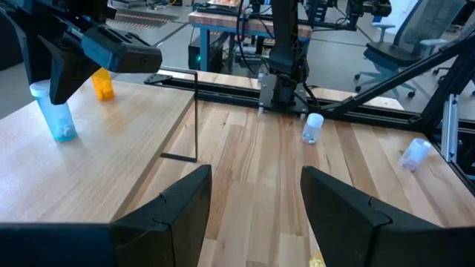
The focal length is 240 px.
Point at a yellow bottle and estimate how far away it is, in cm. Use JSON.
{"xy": [101, 77], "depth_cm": 31.8}
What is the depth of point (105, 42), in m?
0.196
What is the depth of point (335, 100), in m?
0.640
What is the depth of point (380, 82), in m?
0.554
